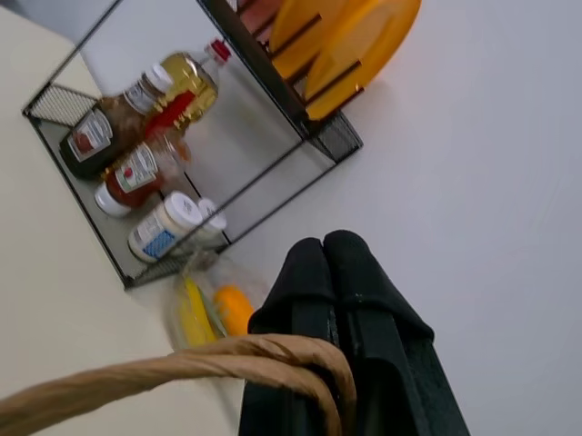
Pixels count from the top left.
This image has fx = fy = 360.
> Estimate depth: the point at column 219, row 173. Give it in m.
0.637 m
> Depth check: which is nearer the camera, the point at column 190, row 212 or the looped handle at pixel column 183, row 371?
the looped handle at pixel column 183, row 371
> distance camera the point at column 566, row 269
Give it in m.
0.463 m
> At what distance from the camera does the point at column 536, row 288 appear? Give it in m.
0.475 m
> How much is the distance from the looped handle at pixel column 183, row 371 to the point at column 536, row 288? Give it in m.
0.541 m
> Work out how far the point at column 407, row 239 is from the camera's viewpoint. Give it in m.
0.533 m
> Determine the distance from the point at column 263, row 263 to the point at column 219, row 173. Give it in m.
0.178 m
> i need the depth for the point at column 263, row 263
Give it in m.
0.611 m
